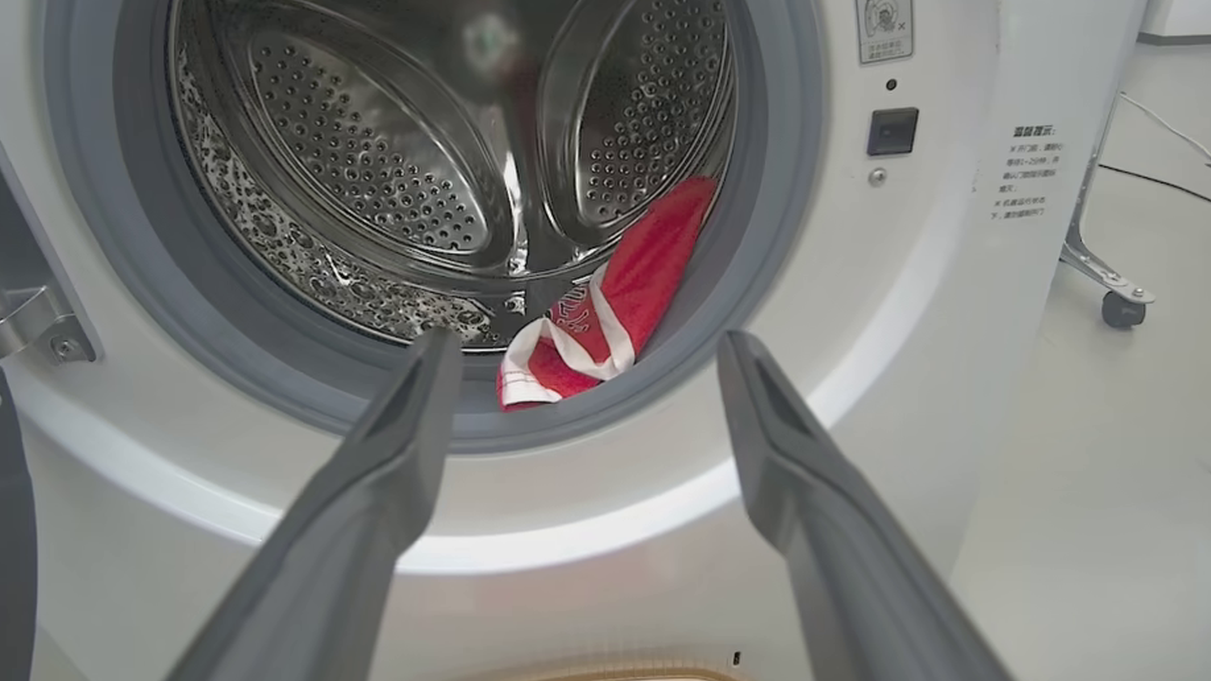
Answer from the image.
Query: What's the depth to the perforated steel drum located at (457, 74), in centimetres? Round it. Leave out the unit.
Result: 61
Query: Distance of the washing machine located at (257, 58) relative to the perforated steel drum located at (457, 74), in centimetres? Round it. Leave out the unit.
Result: 18
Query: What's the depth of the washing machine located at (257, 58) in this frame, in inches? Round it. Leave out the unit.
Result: 23
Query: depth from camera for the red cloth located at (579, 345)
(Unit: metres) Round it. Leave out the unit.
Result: 0.32
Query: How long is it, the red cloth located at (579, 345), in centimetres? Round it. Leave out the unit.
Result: 13
